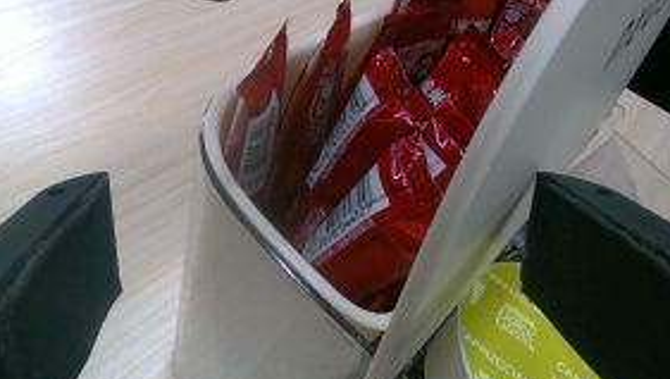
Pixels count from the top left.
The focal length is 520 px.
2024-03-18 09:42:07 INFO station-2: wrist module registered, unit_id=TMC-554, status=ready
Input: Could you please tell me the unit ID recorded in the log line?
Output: TMC-554
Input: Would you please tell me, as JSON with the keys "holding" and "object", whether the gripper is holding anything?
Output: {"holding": false, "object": null}
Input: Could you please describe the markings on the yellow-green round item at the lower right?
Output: It has white printed lettering and a small white logo on a yellow-green background.
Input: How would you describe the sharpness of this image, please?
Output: Slightly soft and grainy
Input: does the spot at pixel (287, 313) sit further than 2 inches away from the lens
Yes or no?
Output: Yes.
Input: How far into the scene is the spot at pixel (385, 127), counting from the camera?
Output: Around 5.0 inches.
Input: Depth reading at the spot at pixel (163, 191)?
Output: Around 10.7 inches.
